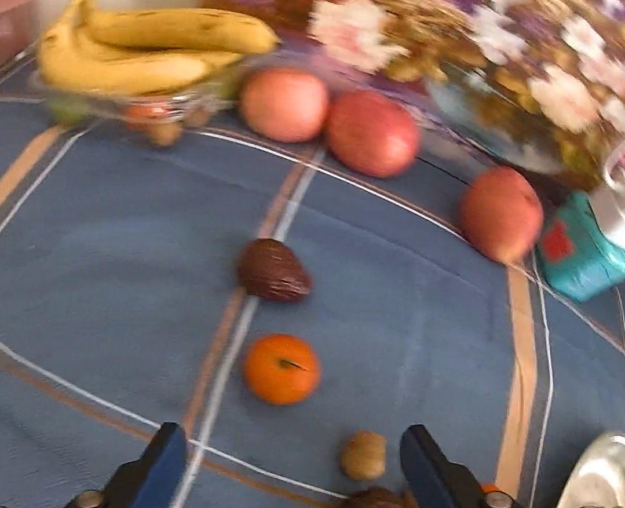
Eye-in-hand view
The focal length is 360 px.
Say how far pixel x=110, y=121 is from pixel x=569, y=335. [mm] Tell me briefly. That's roughly 441 mm.
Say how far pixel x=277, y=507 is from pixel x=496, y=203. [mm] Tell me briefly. That's roughly 258 mm.
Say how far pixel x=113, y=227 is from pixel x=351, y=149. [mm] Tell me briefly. That's roughly 184 mm.
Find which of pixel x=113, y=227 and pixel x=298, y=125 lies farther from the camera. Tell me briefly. The farther one is pixel x=298, y=125.
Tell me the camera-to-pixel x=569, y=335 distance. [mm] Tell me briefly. Somewhere near 268 mm.
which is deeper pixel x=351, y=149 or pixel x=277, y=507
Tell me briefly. That would be pixel x=351, y=149.
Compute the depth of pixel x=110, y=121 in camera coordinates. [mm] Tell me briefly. It's 241 mm away.
